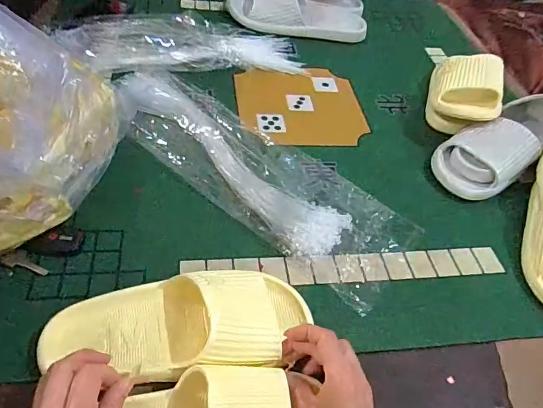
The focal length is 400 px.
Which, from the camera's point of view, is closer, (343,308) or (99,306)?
(99,306)

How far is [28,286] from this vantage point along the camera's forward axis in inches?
16.22

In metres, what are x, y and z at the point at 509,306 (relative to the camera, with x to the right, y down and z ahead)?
(0.272, 0.116, 0.459)

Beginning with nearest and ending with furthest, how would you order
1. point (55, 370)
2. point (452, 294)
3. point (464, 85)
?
point (55, 370), point (452, 294), point (464, 85)

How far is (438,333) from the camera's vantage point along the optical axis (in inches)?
16.92

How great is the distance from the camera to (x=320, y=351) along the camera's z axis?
0.347 metres

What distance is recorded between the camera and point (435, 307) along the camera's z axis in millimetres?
455

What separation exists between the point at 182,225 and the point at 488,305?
36.8cm

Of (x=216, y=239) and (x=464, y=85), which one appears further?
(x=464, y=85)

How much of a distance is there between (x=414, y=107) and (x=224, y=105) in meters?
0.339

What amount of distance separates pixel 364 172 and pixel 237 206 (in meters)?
0.216

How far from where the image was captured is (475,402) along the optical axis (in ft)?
1.284

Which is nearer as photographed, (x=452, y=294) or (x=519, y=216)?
(x=452, y=294)

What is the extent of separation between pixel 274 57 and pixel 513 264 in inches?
20.68

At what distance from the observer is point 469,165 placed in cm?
57.8

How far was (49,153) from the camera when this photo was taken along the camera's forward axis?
0.352 metres

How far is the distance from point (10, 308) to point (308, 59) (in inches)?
25.21

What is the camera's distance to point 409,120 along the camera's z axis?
69.6cm

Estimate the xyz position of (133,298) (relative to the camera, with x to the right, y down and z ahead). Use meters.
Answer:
(-0.134, 0.091, 0.385)

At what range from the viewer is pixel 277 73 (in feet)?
2.428

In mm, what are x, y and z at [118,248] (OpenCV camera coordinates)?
(-174, 51, 457)

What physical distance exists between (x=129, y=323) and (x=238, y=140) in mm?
308

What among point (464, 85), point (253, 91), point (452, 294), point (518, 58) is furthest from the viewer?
point (518, 58)
